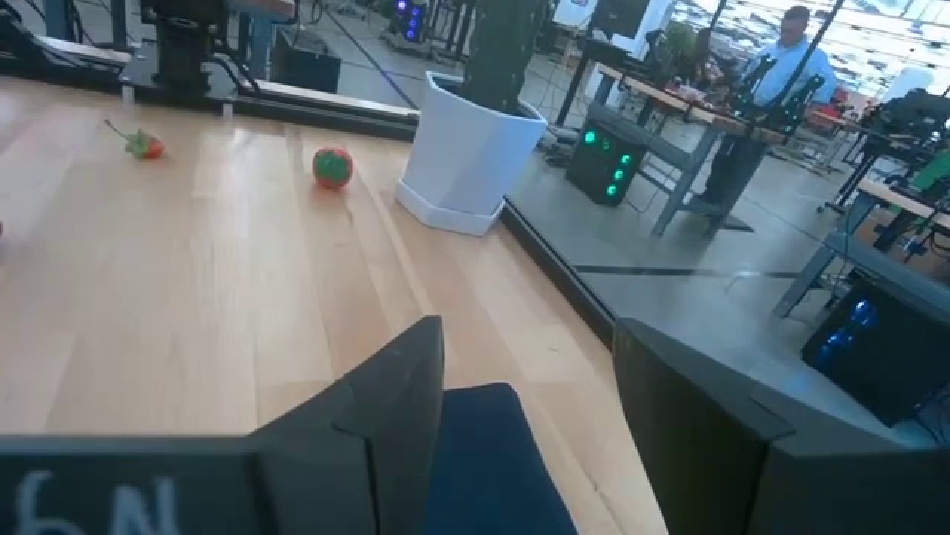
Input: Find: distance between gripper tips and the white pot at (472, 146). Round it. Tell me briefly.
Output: About 40 centimetres from the white pot.
